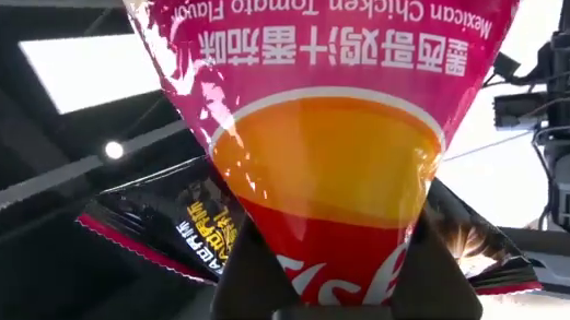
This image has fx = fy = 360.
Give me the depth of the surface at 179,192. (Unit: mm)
It's 109 millimeters away.

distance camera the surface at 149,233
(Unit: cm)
The surface at 149,233 sits about 11 centimeters away.

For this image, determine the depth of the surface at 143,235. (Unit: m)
That's 0.11 meters.

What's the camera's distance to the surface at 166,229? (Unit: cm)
The camera is 11 centimeters from the surface at 166,229.

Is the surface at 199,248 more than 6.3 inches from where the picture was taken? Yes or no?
no

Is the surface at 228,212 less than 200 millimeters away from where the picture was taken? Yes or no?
yes

